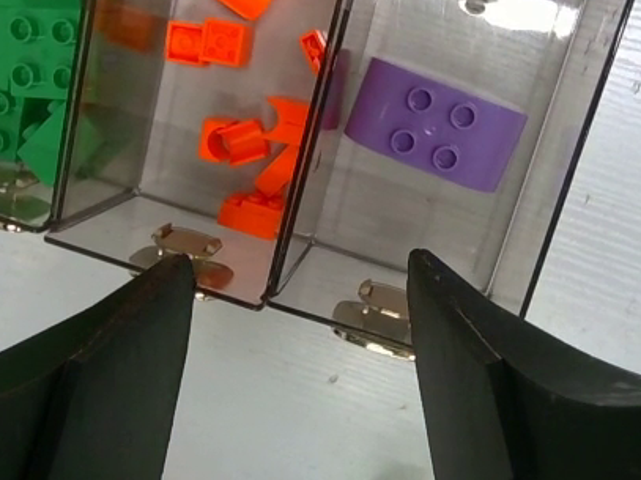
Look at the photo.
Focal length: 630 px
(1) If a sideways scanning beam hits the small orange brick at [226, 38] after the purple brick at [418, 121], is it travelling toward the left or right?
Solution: Left
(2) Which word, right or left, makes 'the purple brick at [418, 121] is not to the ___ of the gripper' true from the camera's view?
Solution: Left
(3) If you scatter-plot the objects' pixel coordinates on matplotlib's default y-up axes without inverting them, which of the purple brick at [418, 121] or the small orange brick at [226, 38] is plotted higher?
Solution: The purple brick
